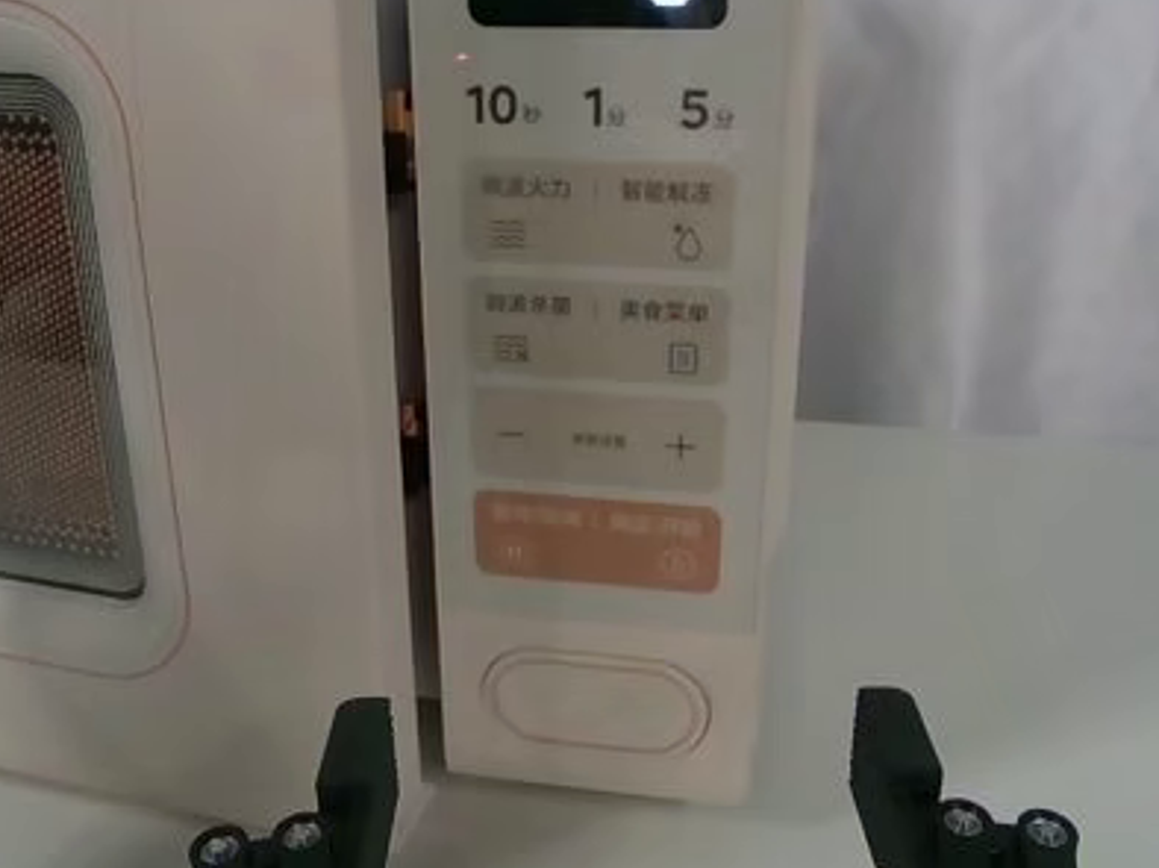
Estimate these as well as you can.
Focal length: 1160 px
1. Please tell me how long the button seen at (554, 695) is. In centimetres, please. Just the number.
5.7
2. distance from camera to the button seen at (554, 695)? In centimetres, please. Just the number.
29.2
